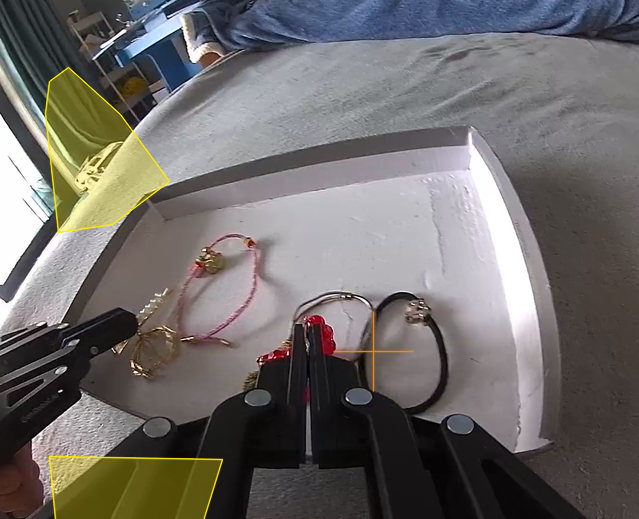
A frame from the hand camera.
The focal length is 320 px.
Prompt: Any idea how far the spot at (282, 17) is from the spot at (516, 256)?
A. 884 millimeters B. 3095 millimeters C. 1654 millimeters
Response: A. 884 millimeters

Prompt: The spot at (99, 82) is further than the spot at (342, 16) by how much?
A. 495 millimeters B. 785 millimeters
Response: B. 785 millimeters

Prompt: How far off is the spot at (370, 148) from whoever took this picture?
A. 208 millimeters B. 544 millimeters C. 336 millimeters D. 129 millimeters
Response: A. 208 millimeters

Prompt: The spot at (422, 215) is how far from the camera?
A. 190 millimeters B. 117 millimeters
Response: A. 190 millimeters

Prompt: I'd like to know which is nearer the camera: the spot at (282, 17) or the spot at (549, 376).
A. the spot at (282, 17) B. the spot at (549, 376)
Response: B. the spot at (549, 376)

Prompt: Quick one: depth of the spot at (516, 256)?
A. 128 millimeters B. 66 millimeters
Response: A. 128 millimeters

